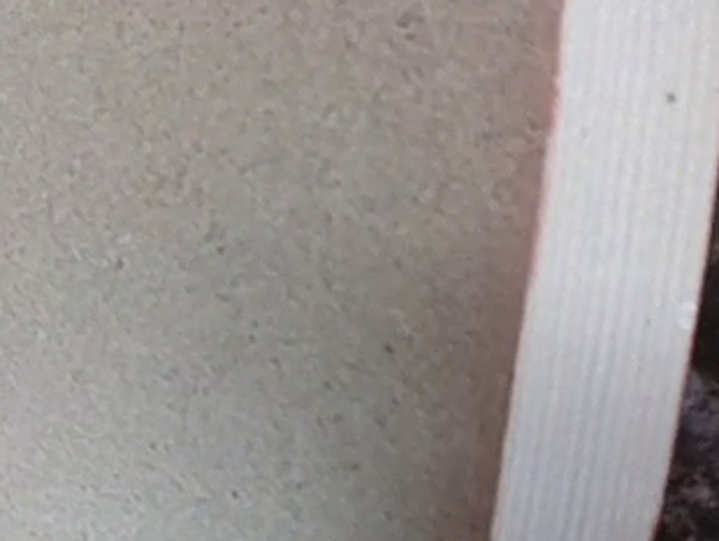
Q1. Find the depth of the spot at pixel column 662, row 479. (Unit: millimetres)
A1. 67mm.

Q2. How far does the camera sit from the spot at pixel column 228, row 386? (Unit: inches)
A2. 3.5in.

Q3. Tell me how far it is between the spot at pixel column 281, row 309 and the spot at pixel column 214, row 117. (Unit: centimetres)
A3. 2.3cm.

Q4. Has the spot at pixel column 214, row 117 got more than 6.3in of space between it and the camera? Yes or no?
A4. No.

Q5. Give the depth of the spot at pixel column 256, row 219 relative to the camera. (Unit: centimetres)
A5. 8.8cm.

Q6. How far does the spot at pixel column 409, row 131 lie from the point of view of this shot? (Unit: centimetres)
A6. 8.3cm.

